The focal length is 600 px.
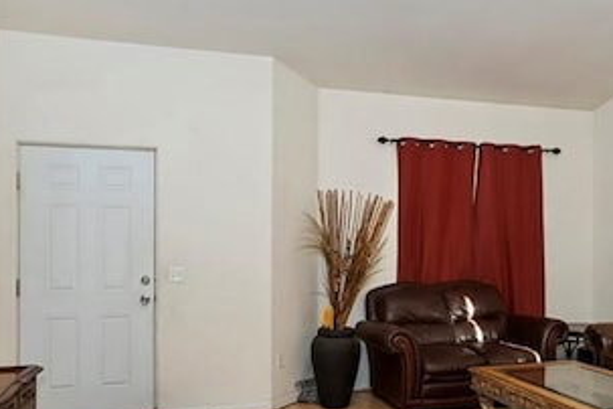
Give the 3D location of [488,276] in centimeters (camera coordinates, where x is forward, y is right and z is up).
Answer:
(531, 168, -67)

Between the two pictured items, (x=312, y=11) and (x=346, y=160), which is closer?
(x=312, y=11)

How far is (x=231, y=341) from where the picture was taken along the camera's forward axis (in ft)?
14.5

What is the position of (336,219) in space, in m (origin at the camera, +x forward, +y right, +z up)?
(5.05, 0.27, -0.14)

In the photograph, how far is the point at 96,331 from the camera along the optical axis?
14.2 feet

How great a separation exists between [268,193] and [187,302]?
3.25 feet

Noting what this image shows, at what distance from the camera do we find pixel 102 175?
14.4ft

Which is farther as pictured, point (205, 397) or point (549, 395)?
point (205, 397)

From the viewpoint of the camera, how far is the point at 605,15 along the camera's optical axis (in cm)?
409

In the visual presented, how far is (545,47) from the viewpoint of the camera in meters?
4.52

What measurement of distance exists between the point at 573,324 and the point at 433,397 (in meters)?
2.14

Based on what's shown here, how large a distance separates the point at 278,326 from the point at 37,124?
7.11 ft

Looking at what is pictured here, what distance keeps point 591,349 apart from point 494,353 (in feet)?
2.46

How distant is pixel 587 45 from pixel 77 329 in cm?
430

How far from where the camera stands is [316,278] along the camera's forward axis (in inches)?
199

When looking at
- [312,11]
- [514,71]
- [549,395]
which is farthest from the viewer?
[514,71]

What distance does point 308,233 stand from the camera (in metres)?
4.94

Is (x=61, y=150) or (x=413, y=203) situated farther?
(x=413, y=203)

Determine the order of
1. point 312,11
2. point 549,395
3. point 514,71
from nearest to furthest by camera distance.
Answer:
point 549,395 < point 312,11 < point 514,71

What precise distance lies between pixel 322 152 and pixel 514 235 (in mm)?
1954

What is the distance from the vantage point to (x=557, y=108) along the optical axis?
5731 mm

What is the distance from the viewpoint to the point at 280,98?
15.4 ft

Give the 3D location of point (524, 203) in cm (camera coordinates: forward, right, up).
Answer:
(546, 207, 0)
